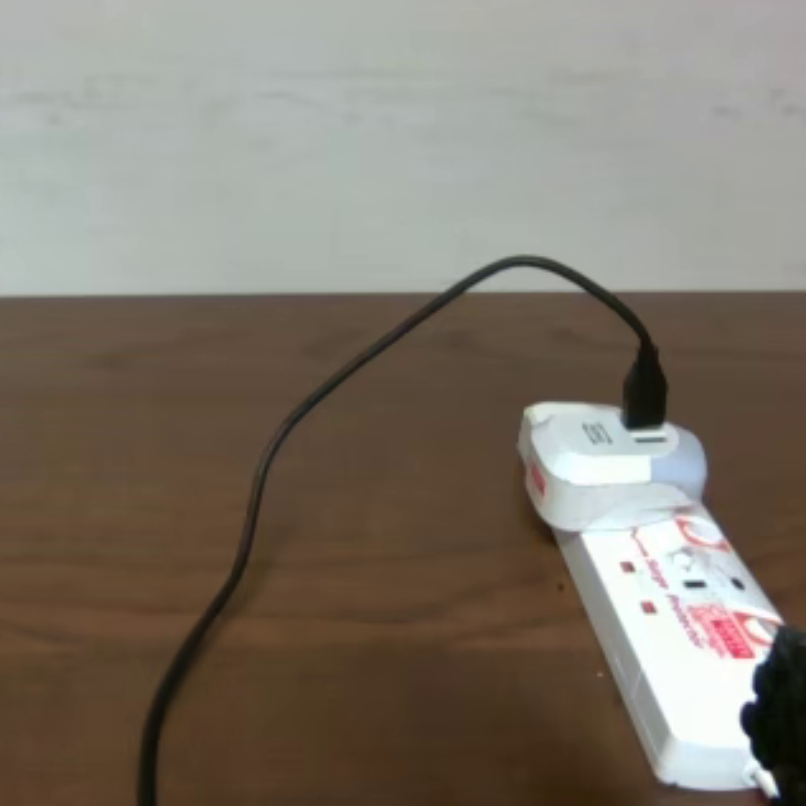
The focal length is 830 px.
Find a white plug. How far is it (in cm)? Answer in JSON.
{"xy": [680, 611], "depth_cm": 30.2}
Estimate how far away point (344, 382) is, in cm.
50.5
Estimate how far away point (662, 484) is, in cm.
33.0
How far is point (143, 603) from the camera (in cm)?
34.4
